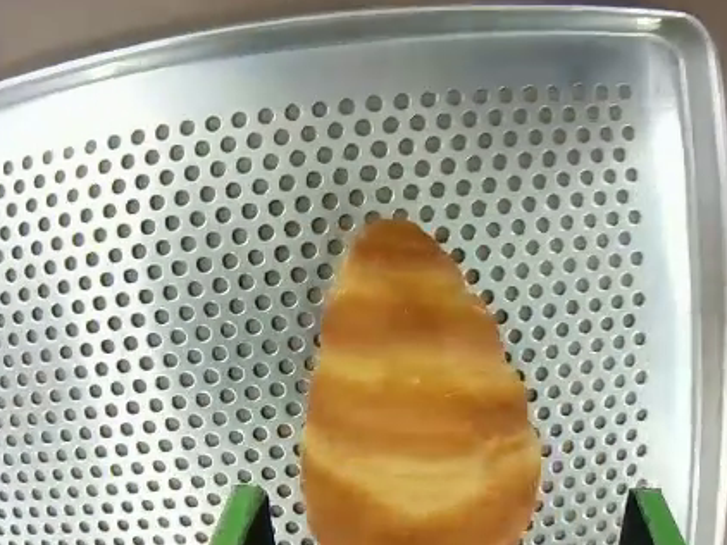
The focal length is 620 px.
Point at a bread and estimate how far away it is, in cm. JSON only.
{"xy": [419, 437], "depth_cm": 15.3}
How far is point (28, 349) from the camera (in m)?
0.174
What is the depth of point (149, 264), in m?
0.176
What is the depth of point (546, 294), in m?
0.198
